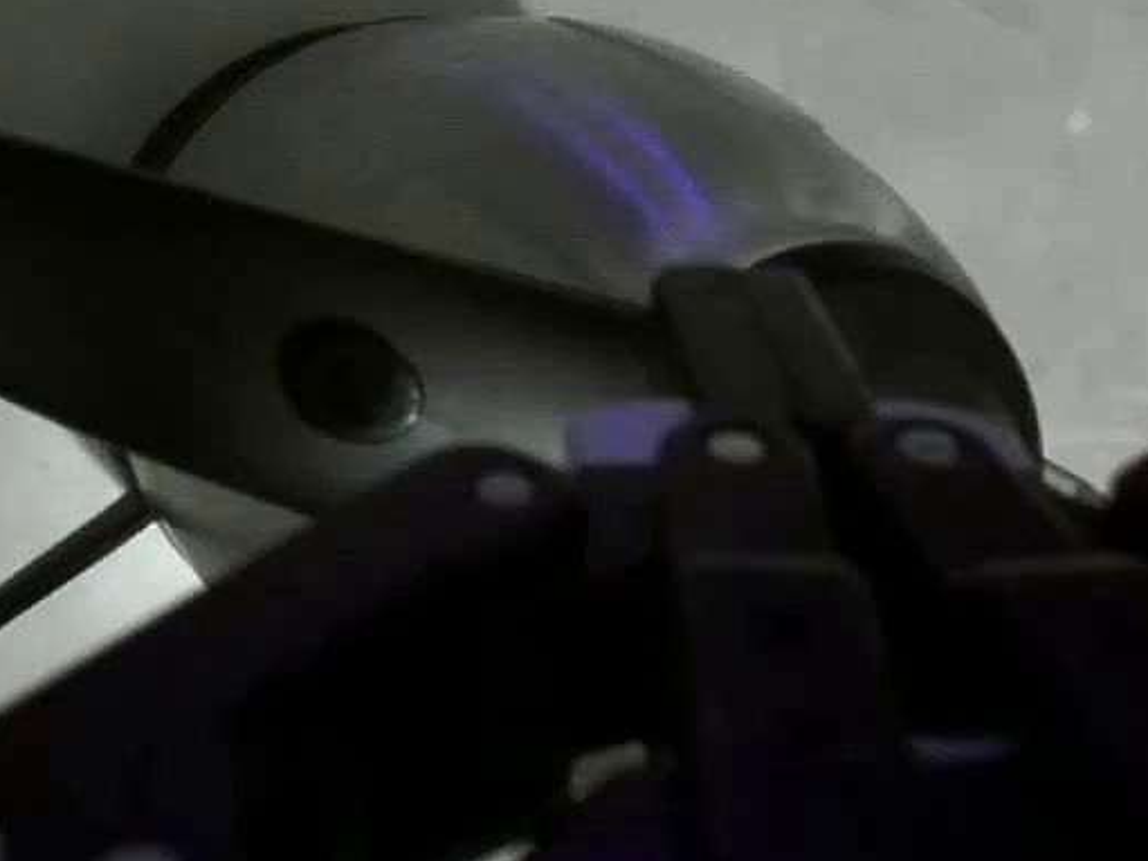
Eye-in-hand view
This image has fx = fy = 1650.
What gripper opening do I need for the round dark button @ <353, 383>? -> 1.9 cm, roughly.
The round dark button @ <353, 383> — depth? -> Approximately 21.2 cm.
